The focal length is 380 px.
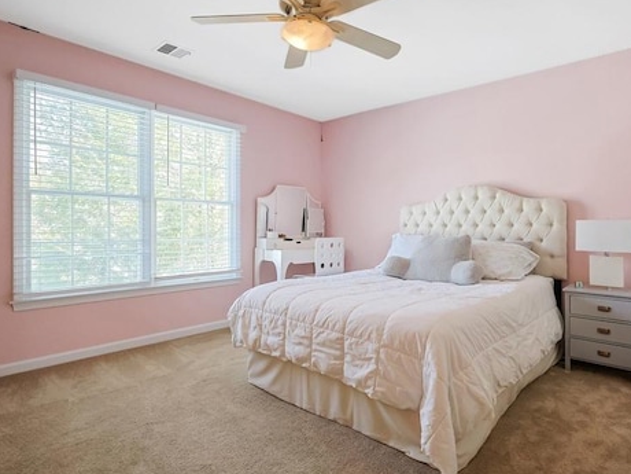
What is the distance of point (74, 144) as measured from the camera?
3516 mm

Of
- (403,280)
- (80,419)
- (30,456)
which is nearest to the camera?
(30,456)

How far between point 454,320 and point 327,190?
3.81 meters

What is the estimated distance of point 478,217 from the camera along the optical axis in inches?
143

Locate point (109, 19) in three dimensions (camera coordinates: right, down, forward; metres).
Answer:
(-1.51, -1.62, 3.01)

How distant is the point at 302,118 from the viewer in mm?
5238

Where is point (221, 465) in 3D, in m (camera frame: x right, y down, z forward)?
(-0.44, 1.10, 1.92)

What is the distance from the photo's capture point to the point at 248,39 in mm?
3119

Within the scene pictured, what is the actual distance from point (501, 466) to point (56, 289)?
3.54m

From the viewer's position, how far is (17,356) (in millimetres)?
3287

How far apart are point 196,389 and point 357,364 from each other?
1.44 m

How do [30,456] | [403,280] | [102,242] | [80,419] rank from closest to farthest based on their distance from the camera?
1. [30,456]
2. [80,419]
3. [403,280]
4. [102,242]

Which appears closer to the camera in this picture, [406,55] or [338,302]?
[338,302]

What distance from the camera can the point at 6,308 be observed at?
3.24 metres

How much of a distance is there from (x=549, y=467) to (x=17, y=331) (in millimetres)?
3774

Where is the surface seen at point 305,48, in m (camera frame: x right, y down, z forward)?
(-0.05, -1.15, 2.30)

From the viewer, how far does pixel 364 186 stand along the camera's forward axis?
4.92 metres

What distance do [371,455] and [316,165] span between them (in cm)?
412

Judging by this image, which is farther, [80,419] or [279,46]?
[279,46]

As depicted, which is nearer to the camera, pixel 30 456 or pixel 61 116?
pixel 30 456

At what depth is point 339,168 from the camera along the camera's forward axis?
5224 mm

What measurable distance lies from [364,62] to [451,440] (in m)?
3.08

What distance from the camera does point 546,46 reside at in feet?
9.33
